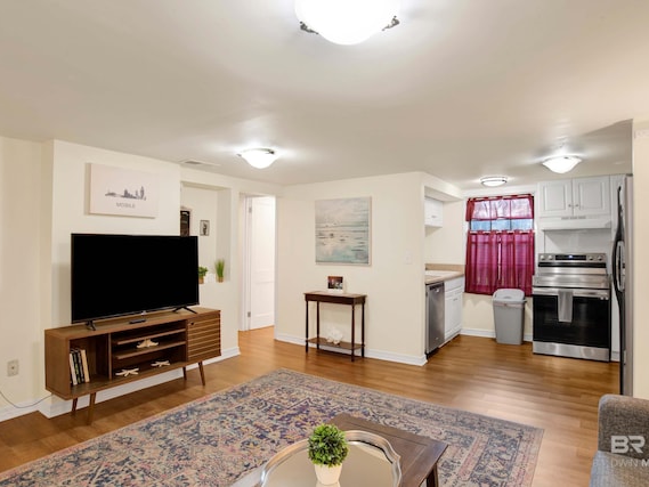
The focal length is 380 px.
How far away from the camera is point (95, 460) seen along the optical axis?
96.9 inches

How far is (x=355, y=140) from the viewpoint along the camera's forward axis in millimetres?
3225

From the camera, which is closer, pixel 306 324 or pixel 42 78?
pixel 42 78

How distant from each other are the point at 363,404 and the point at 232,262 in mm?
2454

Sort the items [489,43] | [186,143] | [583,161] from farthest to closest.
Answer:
[583,161], [186,143], [489,43]

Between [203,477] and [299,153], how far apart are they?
270 cm

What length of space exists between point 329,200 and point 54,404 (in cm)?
368

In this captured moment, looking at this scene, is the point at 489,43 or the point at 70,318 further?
the point at 70,318

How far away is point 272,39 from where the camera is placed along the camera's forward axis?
1.64 m

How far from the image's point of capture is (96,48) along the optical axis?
171 cm

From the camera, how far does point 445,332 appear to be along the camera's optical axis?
17.6 ft

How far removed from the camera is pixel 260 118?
2.64 m

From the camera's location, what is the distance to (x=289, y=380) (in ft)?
12.8

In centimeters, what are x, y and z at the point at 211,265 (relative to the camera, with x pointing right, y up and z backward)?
(-149, -28, -498)

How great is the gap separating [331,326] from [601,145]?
11.9 ft

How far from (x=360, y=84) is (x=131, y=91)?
4.35 feet

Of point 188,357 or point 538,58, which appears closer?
point 538,58

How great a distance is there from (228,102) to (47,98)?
3.58ft

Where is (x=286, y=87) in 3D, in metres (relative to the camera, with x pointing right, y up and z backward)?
(-0.21, 0.88, -2.13)

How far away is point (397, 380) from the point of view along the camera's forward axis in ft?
12.9

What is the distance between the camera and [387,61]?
182 cm

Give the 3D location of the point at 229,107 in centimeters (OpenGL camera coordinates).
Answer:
(-61, 88, -245)

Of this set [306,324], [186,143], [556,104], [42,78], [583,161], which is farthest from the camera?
[306,324]
